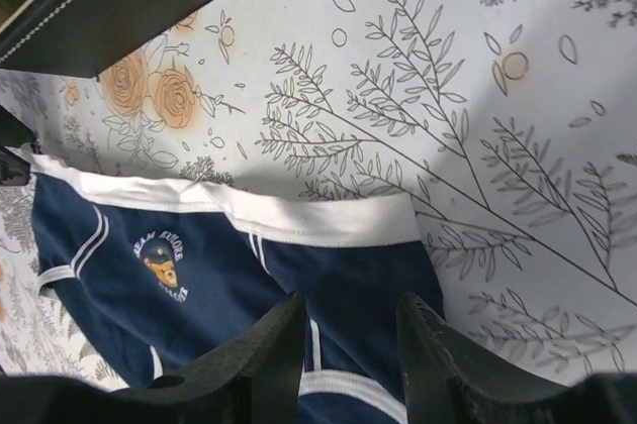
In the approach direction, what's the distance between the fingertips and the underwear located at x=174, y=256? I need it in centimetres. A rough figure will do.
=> Approx. 4 centimetres
